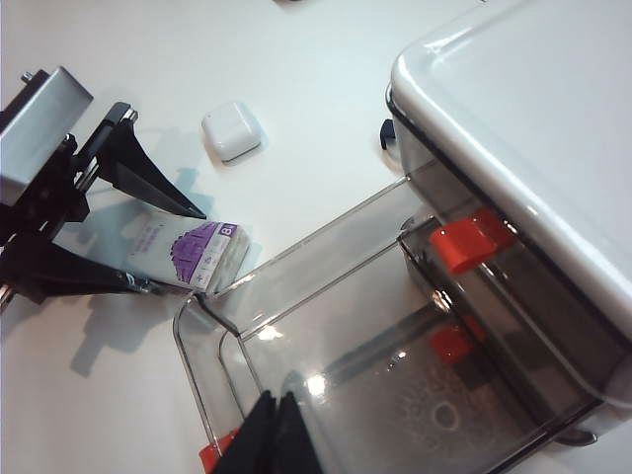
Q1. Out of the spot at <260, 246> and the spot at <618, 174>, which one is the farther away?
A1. The spot at <260, 246> is further away.

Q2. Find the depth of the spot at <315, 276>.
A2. 31.2cm or so.

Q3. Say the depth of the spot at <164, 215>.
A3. Around 34.5cm.

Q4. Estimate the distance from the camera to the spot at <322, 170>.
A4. Estimated at 36.0cm.

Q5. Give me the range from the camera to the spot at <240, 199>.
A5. About 36.5cm.

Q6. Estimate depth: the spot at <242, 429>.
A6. About 8.6cm.

